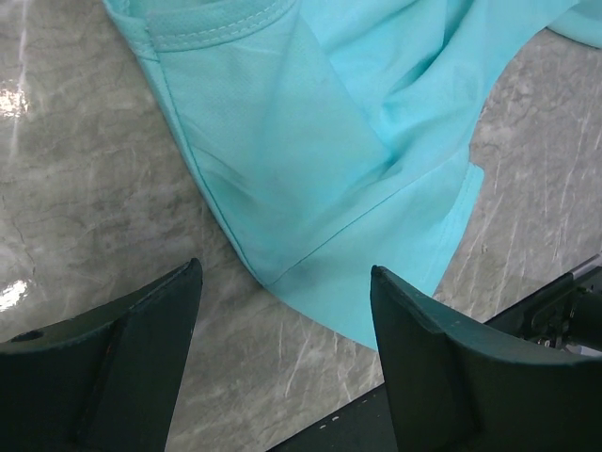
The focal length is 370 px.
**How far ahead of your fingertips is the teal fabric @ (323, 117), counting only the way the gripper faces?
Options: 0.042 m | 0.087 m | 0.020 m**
0.087 m

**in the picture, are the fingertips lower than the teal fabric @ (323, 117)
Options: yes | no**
yes

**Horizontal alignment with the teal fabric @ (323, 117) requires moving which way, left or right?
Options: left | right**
right

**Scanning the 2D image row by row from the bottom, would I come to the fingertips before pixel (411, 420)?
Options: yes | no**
no

